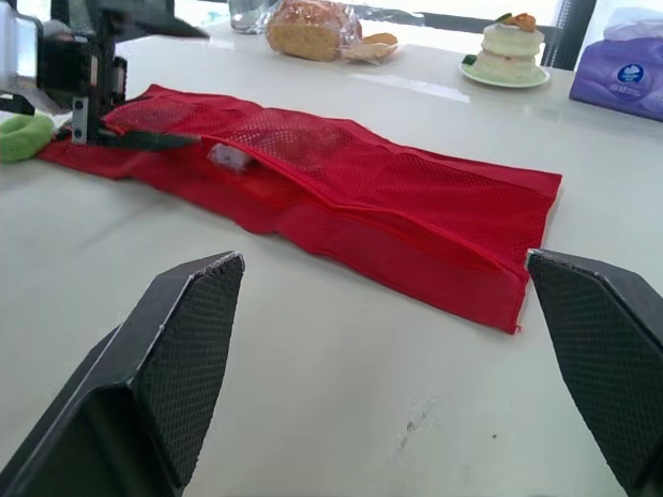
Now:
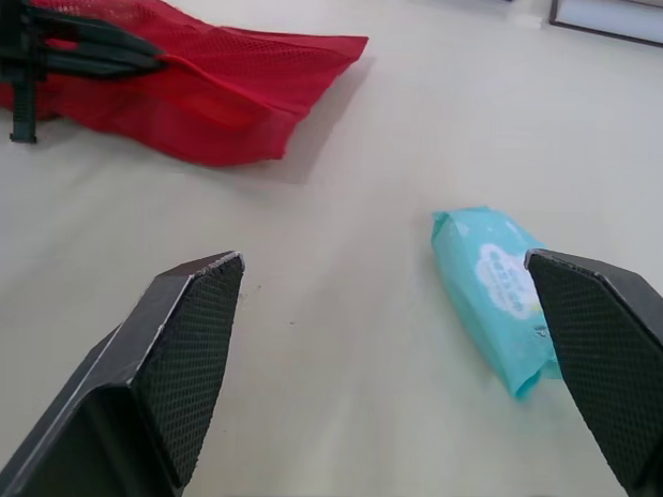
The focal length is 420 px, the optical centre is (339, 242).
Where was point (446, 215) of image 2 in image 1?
hidden
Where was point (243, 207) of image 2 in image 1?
[411, 325]
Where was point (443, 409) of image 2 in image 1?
out of view
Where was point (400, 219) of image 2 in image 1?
hidden
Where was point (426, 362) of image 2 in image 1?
out of view
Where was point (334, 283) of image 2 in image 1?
[513, 427]
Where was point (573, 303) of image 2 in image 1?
on the gripper
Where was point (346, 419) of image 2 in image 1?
out of view
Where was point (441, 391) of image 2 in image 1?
out of view
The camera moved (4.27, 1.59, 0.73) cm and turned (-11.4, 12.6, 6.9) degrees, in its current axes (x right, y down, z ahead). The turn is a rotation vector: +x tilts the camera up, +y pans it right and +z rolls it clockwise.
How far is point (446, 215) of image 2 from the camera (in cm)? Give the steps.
Match in image 1: hidden, so can't triangulate
Estimated depth ~ 21.0 cm
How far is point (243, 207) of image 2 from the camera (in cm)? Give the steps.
Match in image 1: (411, 325)
Lens distortion: small
Without the rotation = (411, 325) rotated by (11.4, -12.6, -6.9) degrees = (322, 236)
Parallax in x = 322 - 243 = 79 px
Pixels from centre = 322 - 339 = -17 px
Depth = (focal length * move right - pixels from centre * move ahead) / parallax = (420 * 4.27 - (-17) * 0.73) / 79 = (1793.4 - (-12.41)) / 79 = 1805.81 / 79 = 22.9 cm
